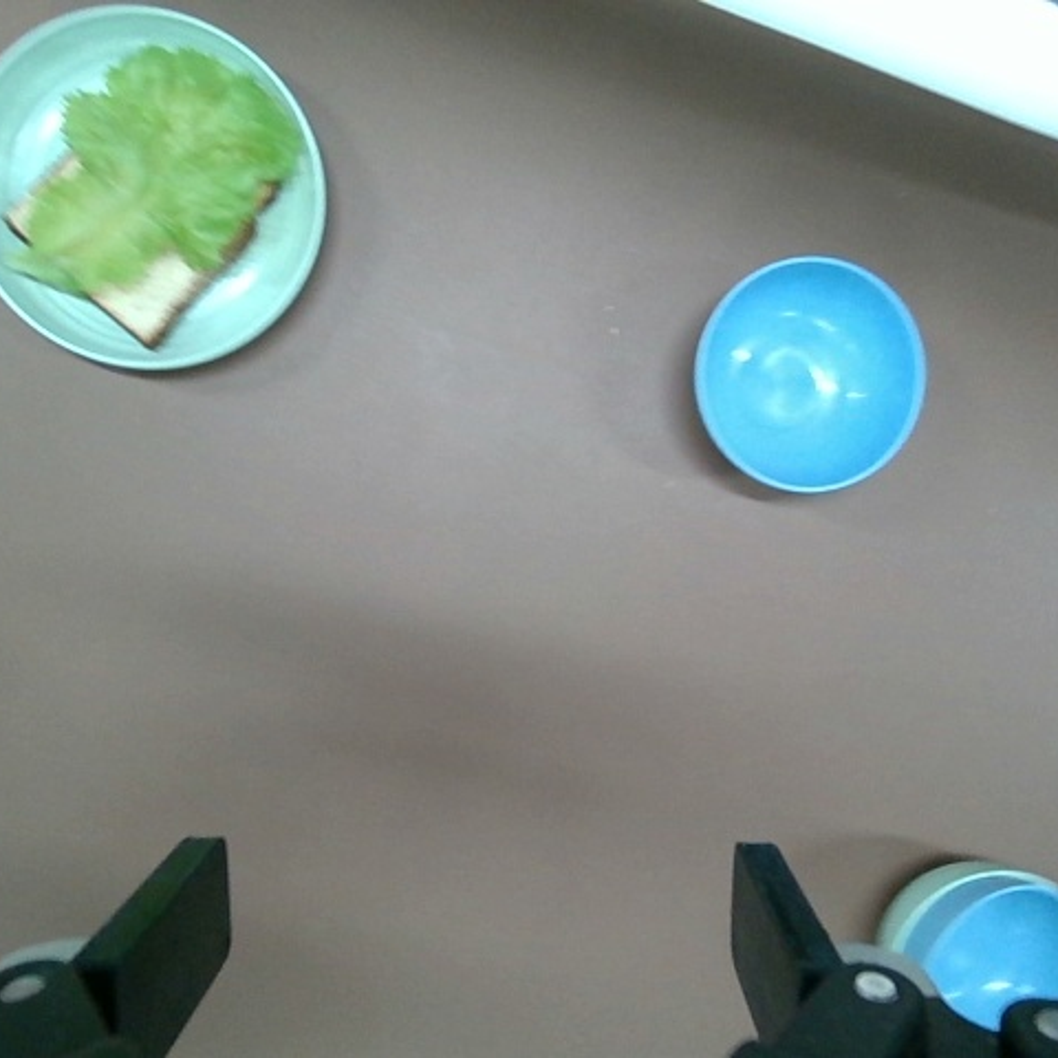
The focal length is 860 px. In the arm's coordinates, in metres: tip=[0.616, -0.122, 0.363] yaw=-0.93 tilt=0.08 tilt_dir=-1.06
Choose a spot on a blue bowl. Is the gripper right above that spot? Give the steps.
Blue bowl: at (812, 369)
Where the gripper would land: (474, 580)
Error right in the image ≈ 0.215 m
Error up in the image ≈ 0.128 m
Image right, in the arm's axes = (cos(yaw), sin(yaw)) = (cos(-0.93), sin(-0.93)) = (0.598, -0.802)
Image up, in the arm's axes = (-sin(yaw), cos(yaw)) = (0.802, 0.598)
Move = error right · image right + error up · image up = 0.215 · (0.598, -0.802) + 0.128 · (0.802, 0.598) = (0.231, -0.096) m
New position = tip + move = (0.616, -0.122) + (0.231, -0.096) = (0.847, -0.218) m
Length of the move = √(0.231² + (-0.096)²) = 0.250 m
Lined up (within 0.02 m)? 0.250 ≥ 0.02, so no
